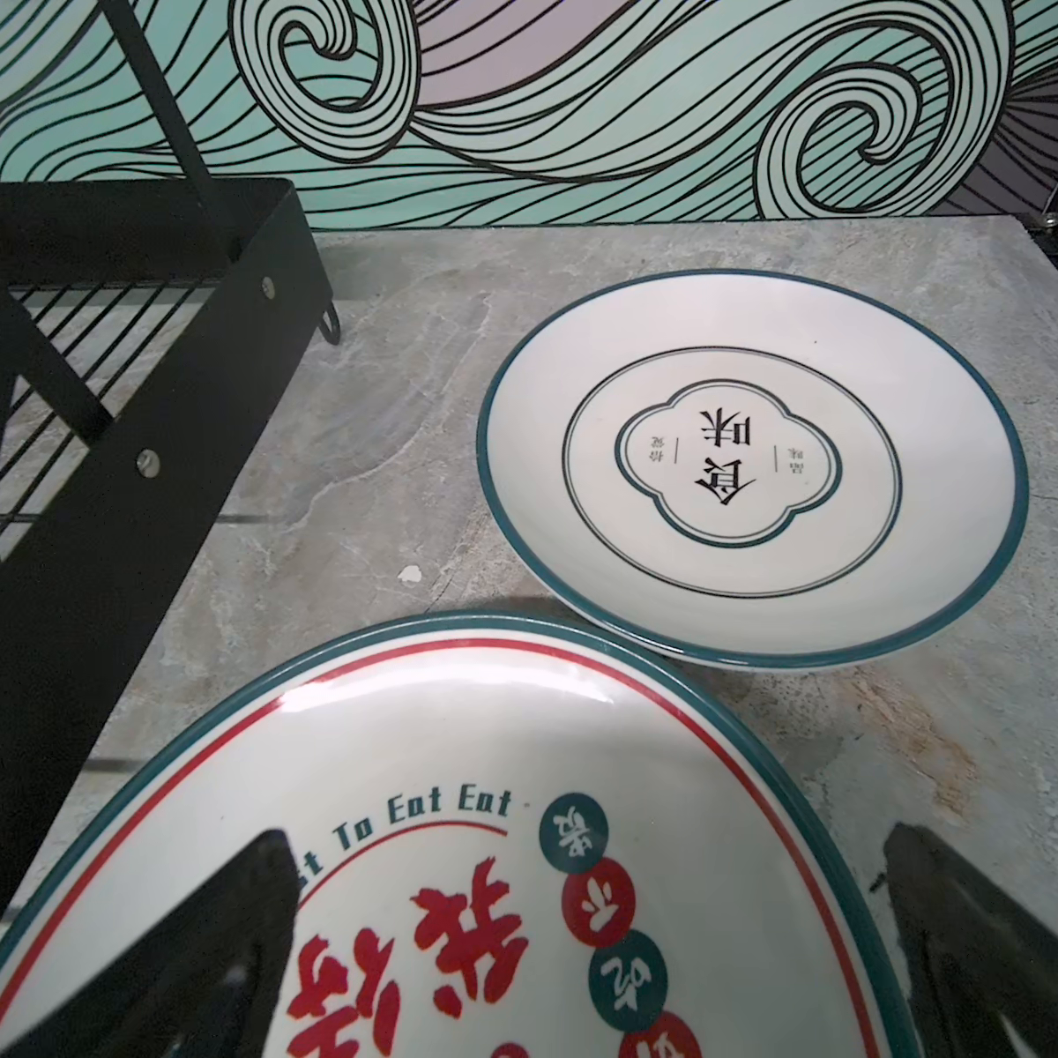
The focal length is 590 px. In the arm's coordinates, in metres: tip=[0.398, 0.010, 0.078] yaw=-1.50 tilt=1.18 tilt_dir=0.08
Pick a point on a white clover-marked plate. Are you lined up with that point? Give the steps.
White clover-marked plate: pixel (755, 479)
Going straight down, the gripper lands at: (586, 941)
Error right in the image: about 0.069 m
Error up in the image: about 0.149 m
Image right, in the arm's axes = (cos(yaw), sin(yaw)) = (cos(-1.50), sin(-1.50)) = (0.071, -0.997)
Image up, in the arm's axes = (-sin(yaw), cos(yaw)) = (0.997, 0.071)
Move = error right * image right + error up * image up = 0.069 * (0.071, -0.997) + 0.149 * (0.997, 0.071) = (0.153, -0.058) m
Goal = tip + move = (0.398, 0.010) + (0.153, -0.058) = (0.551, -0.048) m
Distance to move = sqrt(0.153^2 + (-0.058)^2) = 0.164 m
Lined up (within 0.02 m)? 0.164 >= 0.02, so no
